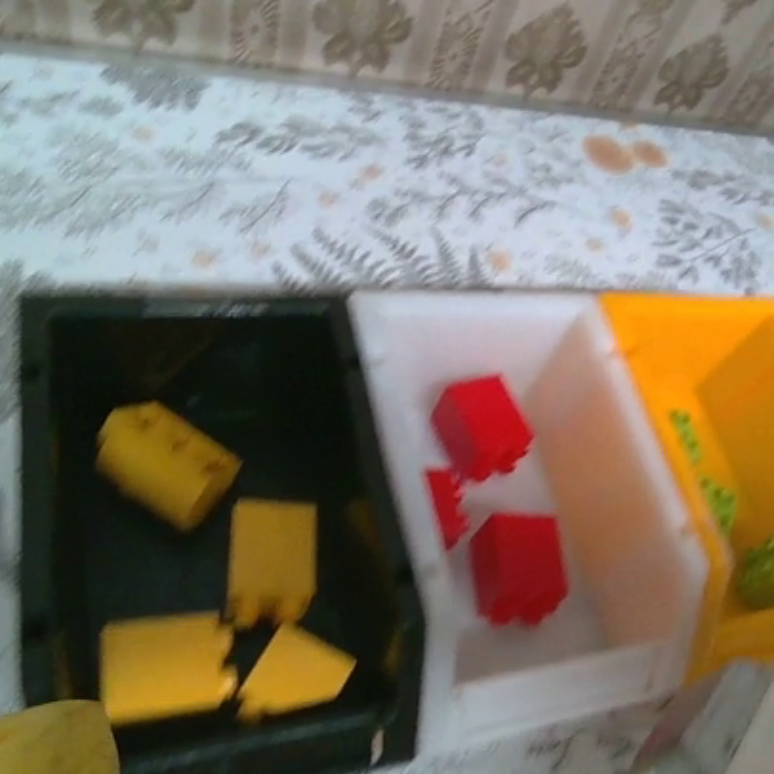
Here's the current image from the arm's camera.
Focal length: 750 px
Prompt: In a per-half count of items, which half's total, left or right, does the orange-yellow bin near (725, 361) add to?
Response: right

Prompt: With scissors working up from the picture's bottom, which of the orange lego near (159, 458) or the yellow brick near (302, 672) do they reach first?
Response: the yellow brick

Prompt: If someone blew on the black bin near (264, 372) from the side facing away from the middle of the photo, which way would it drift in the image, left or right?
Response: right

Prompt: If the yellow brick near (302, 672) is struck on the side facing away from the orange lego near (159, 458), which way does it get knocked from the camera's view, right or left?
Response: left

